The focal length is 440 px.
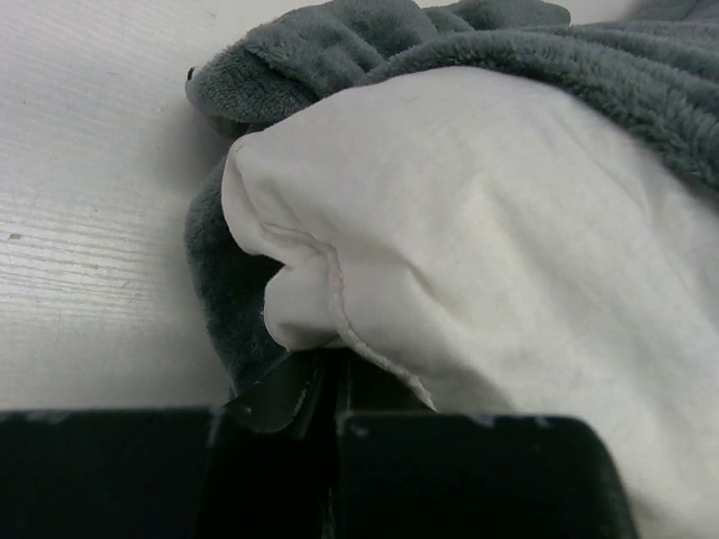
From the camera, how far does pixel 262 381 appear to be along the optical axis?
9.3cm

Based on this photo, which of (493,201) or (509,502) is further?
(493,201)

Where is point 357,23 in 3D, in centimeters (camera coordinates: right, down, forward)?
(0.1, -10.7, 18.7)

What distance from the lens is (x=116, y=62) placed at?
0.680 ft

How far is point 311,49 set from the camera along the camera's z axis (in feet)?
0.569

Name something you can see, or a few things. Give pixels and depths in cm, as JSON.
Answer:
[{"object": "plump white pillow", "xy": [506, 225], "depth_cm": 10.1}]

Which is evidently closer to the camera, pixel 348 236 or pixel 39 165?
pixel 348 236

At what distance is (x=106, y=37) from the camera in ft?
0.675

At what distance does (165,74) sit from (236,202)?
139mm

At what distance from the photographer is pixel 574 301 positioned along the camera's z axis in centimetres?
10.2

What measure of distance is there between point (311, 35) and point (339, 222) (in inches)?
4.42

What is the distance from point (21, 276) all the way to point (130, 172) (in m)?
0.063

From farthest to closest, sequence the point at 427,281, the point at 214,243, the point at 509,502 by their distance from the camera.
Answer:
the point at 214,243, the point at 427,281, the point at 509,502

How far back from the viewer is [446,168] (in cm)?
10.1

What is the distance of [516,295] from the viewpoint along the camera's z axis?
0.099 m

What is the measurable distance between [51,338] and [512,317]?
0.608ft

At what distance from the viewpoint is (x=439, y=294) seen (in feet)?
0.310

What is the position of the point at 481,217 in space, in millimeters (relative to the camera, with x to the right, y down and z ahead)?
(28, -13, 99)
